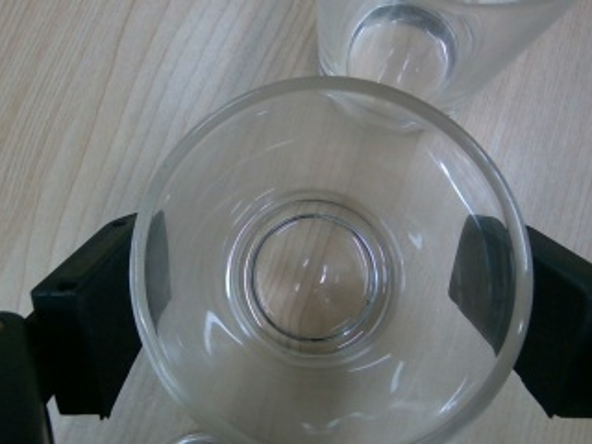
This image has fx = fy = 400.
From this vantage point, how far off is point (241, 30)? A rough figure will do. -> approximately 173mm
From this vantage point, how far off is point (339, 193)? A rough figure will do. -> approximately 147mm
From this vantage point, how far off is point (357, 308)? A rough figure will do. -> approximately 150mm
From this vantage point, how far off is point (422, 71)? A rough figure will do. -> approximately 167mm
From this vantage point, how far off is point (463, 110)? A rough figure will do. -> approximately 166mm
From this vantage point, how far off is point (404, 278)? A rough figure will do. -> approximately 142mm
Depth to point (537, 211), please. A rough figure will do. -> approximately 159mm
